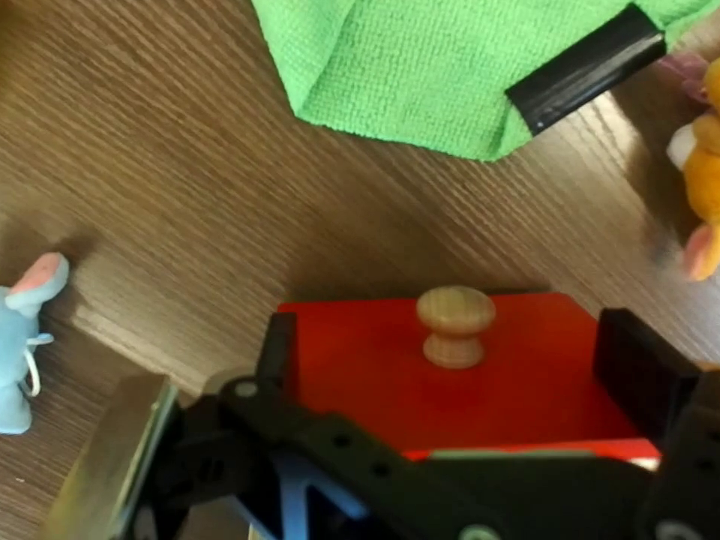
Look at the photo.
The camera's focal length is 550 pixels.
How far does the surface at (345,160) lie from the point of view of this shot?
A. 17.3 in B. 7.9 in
B
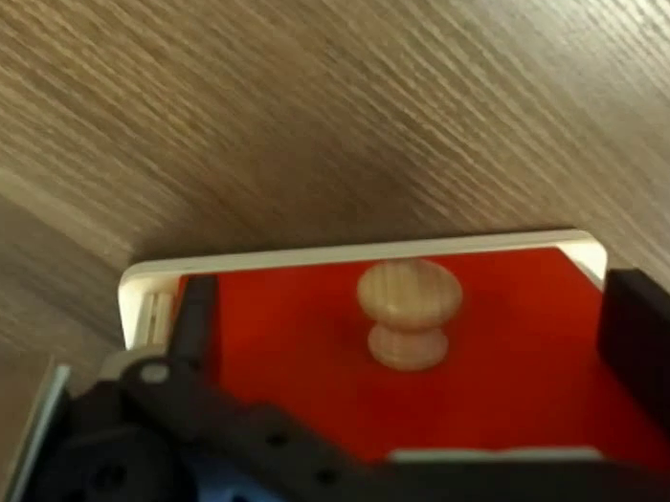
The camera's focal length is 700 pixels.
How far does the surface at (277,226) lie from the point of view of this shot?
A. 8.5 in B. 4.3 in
A
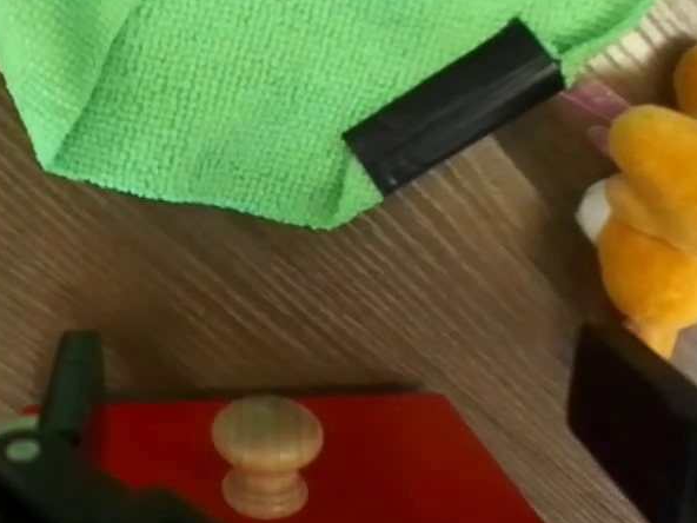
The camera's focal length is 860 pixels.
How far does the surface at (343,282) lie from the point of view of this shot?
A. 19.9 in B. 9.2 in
B
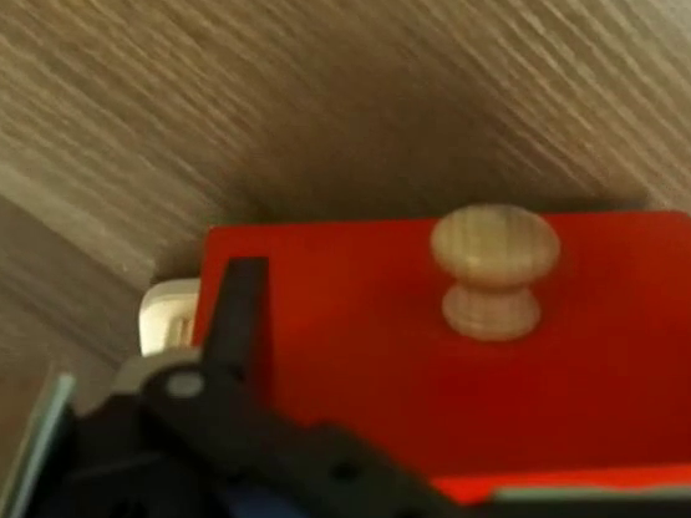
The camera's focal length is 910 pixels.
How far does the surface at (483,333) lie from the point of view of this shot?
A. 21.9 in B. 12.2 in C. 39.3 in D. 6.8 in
D
